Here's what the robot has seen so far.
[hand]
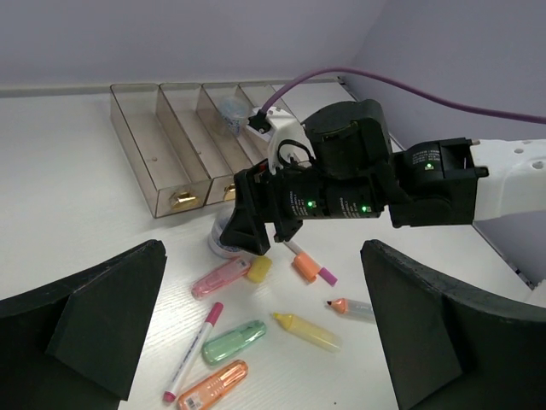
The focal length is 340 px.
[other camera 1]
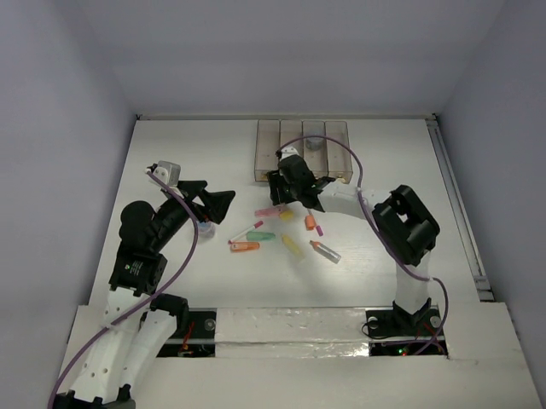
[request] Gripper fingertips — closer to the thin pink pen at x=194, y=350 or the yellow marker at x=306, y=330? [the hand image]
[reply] That would be the thin pink pen.
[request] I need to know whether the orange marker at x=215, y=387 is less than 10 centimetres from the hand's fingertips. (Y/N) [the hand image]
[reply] N.
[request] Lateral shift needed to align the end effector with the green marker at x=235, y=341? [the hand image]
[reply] 4.3 centimetres to the left or so.
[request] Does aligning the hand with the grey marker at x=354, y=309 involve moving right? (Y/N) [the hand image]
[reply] Y.
